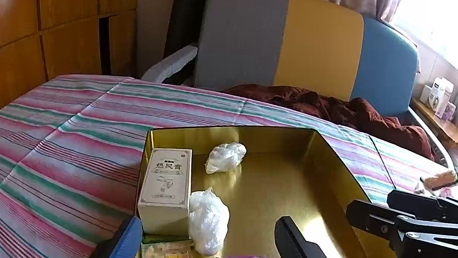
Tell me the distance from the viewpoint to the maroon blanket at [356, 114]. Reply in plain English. Approximately 29.1 inches.
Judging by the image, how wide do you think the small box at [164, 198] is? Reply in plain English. Probably around 2.1 inches.
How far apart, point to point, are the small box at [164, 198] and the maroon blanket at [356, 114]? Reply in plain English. ~32.9 inches
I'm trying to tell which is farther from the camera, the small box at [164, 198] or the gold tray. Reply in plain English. The gold tray.
